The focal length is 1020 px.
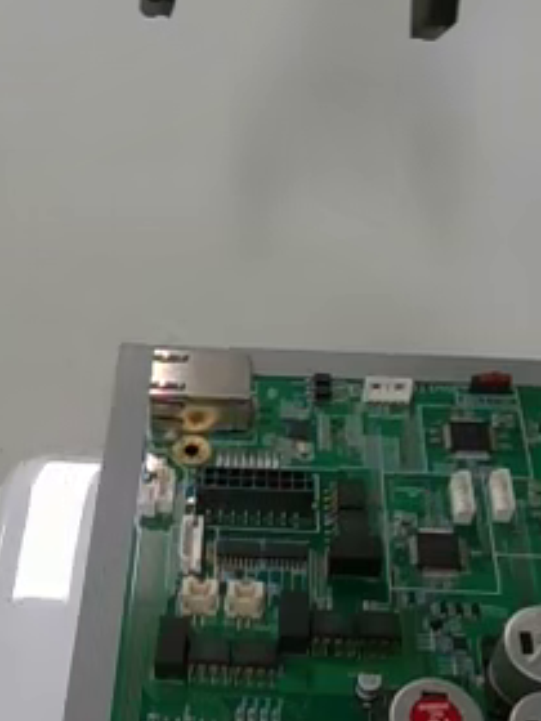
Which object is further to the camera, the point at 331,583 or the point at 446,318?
the point at 446,318

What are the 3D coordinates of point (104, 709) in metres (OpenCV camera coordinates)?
(-0.035, 0.073, 0.203)

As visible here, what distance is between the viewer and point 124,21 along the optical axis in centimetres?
75.2

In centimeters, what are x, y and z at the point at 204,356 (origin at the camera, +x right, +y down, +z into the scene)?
(-1.7, -0.1, 26.1)

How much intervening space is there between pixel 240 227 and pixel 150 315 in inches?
3.43

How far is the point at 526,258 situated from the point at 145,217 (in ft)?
0.69

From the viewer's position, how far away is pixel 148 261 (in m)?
0.56

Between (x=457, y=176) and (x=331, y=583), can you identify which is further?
(x=457, y=176)

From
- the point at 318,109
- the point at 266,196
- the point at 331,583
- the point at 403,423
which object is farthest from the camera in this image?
the point at 318,109

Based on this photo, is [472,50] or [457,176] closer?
[457,176]

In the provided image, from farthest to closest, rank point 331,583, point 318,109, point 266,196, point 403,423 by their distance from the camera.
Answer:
1. point 318,109
2. point 266,196
3. point 403,423
4. point 331,583

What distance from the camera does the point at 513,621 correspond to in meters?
0.20

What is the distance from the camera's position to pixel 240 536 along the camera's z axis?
0.24m

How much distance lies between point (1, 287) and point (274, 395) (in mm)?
311

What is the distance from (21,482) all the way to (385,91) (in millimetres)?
466

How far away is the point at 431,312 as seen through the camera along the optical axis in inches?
21.24

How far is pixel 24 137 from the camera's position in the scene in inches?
25.42

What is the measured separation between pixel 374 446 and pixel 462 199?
0.38 m

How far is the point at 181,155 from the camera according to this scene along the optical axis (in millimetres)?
633

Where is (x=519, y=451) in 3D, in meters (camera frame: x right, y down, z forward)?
(0.062, 0.024, 0.260)

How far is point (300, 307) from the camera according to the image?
1.769 feet

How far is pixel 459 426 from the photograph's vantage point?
0.26 metres

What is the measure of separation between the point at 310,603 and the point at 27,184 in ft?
1.48
